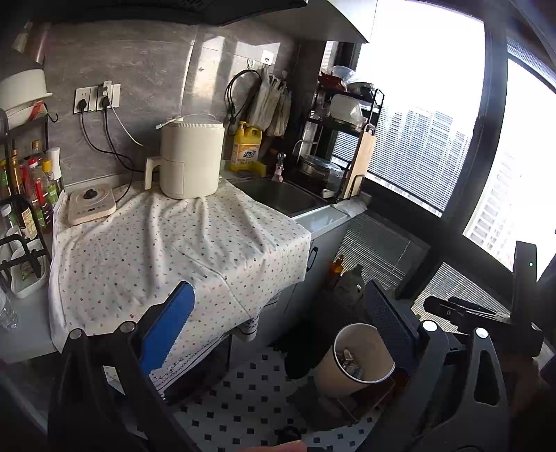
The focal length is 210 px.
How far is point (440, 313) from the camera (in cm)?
16.1
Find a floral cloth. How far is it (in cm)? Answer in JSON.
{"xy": [167, 250], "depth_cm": 45.3}
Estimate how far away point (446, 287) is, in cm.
80.7
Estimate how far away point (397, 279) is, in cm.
100.9
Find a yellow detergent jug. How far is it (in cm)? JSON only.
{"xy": [246, 146], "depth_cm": 95.1}
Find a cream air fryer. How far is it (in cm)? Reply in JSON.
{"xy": [189, 160], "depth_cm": 60.2}
